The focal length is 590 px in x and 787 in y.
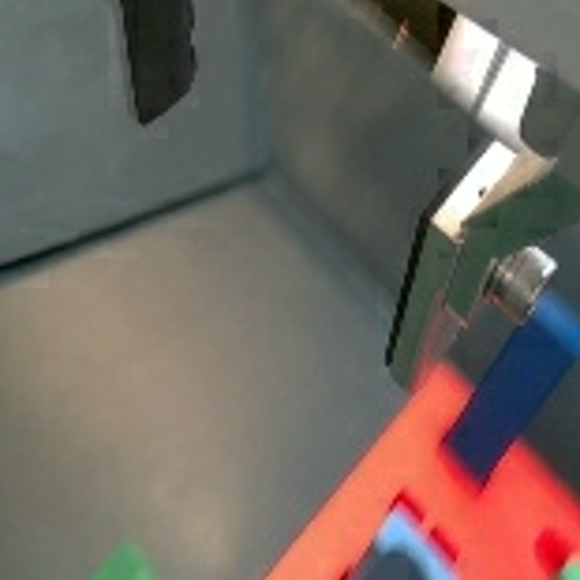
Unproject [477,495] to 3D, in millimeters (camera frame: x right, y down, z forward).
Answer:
(121, 101, 385)

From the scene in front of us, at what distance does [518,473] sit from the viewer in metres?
0.41

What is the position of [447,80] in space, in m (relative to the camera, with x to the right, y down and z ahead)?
(0.144, -0.145, 0.555)

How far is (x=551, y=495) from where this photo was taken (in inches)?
16.32

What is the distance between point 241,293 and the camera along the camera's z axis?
19.30 inches

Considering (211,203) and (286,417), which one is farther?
(211,203)

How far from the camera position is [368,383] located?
486mm

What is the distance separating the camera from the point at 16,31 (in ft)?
1.37

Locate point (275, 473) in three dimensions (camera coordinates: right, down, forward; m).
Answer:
(-0.011, 0.094, 0.395)

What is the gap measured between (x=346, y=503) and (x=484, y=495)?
10.8cm

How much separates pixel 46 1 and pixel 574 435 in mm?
494

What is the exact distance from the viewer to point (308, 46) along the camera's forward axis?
583 millimetres

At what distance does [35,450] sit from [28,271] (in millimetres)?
119

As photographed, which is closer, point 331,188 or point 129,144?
point 129,144

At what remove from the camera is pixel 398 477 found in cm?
36.5

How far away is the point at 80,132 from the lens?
0.45 m

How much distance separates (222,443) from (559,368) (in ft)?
0.69

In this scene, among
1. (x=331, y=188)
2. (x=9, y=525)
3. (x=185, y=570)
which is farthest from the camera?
(x=331, y=188)

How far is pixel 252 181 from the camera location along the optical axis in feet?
1.97

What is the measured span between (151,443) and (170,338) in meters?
0.08

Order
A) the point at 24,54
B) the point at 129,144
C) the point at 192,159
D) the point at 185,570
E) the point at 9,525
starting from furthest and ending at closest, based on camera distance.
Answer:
1. the point at 192,159
2. the point at 129,144
3. the point at 24,54
4. the point at 185,570
5. the point at 9,525

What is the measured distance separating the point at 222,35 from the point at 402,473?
14.60 inches

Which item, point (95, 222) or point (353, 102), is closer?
point (95, 222)
